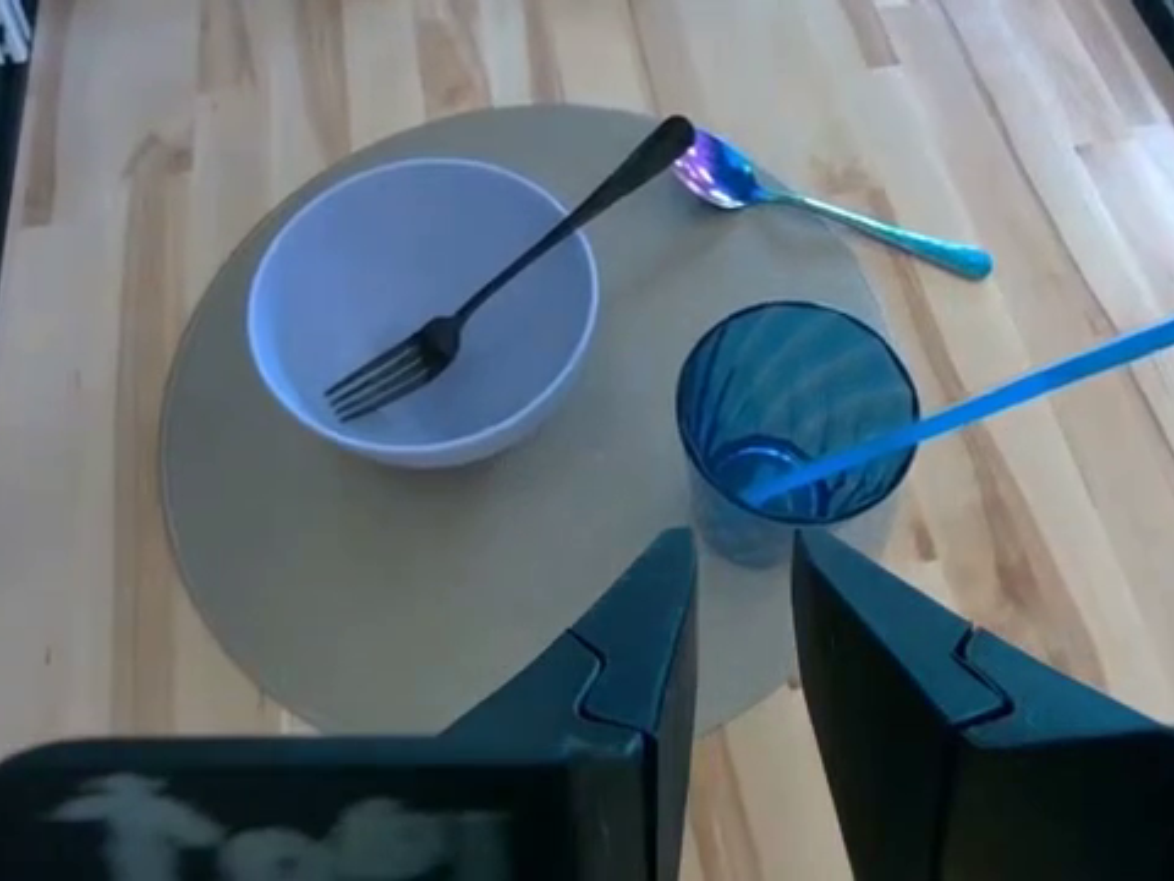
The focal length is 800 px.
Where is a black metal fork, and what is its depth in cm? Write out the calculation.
Location: (404, 368)
Opposite edges: (339, 417), (692, 135)
Span in pixels = √((692 − 339)² + (417 − 135)²) = 452 px
Physical span ≈ 20.6 cm
Depth = focal length × physical span ÷ span in pixels = 800 × 20.6 ÷ 452 = 36.5 cm
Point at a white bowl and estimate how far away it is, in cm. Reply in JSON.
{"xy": [409, 233], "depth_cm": 38.2}
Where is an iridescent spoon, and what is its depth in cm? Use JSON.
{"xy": [715, 170], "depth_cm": 45.2}
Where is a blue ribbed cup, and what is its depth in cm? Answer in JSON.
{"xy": [796, 382], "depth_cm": 34.3}
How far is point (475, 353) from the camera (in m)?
0.396
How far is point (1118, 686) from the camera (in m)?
0.364
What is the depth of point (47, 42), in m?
0.490
